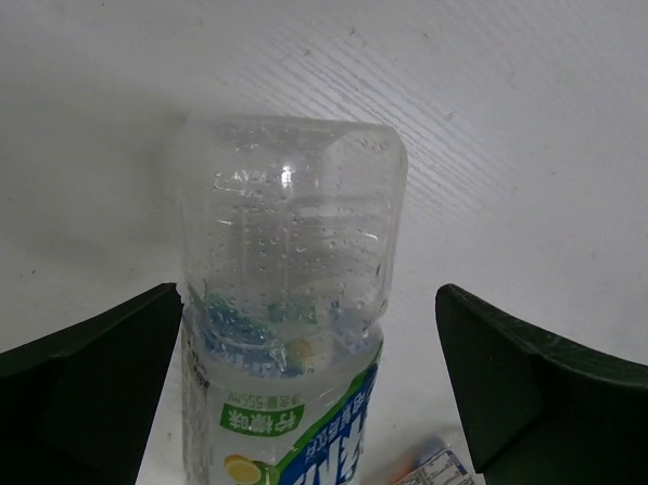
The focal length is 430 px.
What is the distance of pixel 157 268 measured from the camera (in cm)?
16.9

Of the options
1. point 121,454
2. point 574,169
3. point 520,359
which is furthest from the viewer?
point 574,169

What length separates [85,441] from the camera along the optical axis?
92 millimetres

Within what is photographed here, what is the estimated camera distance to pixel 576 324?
0.236 meters

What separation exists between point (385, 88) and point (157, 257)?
0.374ft

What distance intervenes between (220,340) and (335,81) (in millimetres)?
106

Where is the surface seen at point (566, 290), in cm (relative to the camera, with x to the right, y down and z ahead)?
(13.0, 2.6, 22.7)

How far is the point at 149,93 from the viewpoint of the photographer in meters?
0.152

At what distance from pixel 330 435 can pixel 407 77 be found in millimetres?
138

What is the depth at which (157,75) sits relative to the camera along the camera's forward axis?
0.151 m

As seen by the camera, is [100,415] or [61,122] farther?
[61,122]

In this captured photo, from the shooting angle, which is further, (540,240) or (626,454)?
(540,240)

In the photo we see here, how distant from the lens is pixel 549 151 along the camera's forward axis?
0.200m

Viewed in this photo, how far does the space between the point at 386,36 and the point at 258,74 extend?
5.3 cm

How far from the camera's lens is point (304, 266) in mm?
176

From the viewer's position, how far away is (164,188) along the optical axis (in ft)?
0.530

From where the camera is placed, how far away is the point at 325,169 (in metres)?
0.175

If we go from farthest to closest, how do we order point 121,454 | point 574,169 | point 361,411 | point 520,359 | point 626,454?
1. point 574,169
2. point 361,411
3. point 121,454
4. point 520,359
5. point 626,454

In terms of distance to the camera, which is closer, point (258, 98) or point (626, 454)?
point (626, 454)

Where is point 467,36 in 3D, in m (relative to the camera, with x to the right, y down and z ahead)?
(0.059, -0.085, 0.175)

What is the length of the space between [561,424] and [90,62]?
16.8 centimetres

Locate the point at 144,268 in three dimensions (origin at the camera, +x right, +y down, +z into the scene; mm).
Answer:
(-71, 10, 168)

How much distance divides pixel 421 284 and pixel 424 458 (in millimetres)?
106
